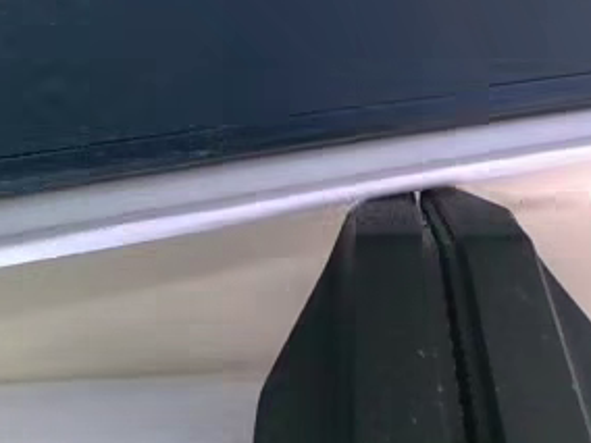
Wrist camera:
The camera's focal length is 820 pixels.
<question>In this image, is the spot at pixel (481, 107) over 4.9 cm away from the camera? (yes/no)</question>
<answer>yes</answer>
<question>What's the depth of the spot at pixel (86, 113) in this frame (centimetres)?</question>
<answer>8.4 cm</answer>
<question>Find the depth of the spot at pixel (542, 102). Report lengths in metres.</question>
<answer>0.096 m</answer>
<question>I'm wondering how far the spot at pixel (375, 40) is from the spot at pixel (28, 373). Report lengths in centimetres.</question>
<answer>6.7 cm</answer>
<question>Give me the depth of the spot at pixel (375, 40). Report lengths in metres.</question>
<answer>0.090 m</answer>
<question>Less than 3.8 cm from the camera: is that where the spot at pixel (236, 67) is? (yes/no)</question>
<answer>no</answer>
